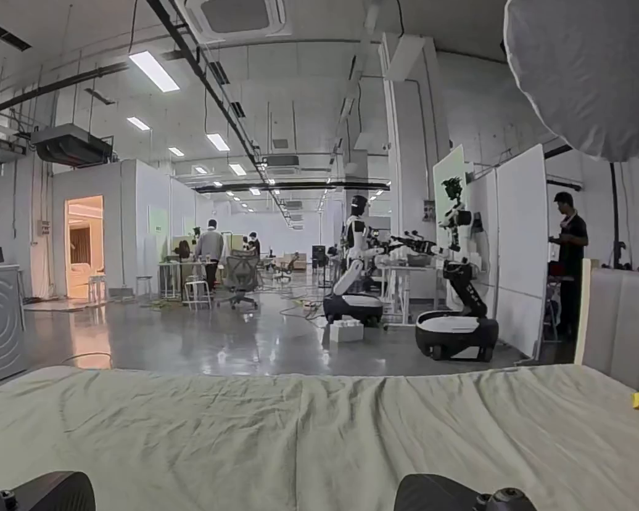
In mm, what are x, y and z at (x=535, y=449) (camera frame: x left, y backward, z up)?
(-456, -556, -353)

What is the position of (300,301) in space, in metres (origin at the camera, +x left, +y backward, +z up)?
(0.314, -5.755, -0.748)

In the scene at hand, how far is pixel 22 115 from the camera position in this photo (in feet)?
16.979

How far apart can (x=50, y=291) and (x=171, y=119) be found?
467.9 cm

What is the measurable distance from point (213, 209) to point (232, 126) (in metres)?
1.884

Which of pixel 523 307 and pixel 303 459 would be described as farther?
pixel 523 307

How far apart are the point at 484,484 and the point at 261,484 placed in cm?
37.2

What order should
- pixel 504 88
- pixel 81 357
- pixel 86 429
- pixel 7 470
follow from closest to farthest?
pixel 7 470 < pixel 86 429 < pixel 81 357 < pixel 504 88

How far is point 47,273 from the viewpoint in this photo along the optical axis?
5958 millimetres

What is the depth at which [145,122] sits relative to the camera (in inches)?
280.17

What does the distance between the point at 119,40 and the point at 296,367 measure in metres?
5.821

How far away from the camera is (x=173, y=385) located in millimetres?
869

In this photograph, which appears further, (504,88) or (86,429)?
(504,88)

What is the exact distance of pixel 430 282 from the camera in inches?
200.40

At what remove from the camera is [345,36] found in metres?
5.948

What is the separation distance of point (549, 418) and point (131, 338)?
391.0 centimetres

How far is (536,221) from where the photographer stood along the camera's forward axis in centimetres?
266.4

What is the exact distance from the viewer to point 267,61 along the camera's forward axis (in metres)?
6.549

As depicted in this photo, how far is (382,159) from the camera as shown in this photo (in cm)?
766.4

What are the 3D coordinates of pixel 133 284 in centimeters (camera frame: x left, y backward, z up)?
(369.0, -632.6, -50.1)

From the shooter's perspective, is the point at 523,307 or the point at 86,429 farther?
the point at 523,307

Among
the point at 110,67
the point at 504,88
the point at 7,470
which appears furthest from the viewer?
the point at 504,88

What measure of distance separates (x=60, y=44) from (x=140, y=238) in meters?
4.234
